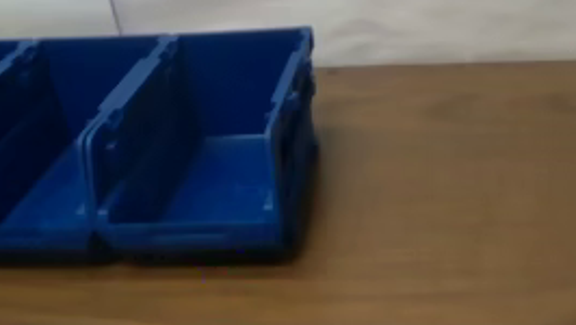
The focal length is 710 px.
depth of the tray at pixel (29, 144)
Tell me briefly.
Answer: I'd estimate 475 millimeters.
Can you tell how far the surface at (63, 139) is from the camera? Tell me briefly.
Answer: I'd estimate 510 millimeters.
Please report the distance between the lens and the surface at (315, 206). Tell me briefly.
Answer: It's 438 millimeters away.
